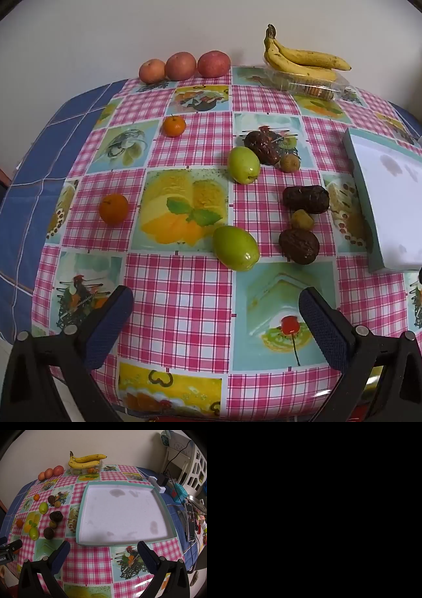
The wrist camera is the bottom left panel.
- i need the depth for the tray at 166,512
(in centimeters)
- Around 21.0 centimeters.
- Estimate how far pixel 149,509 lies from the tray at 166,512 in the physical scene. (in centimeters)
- Around 6.8 centimeters.
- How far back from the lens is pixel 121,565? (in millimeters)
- Around 161 millimeters.
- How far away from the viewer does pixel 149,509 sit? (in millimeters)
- Around 243 millimeters.
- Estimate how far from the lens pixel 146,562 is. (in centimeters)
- Around 6.8 centimeters.
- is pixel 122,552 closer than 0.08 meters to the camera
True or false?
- False.
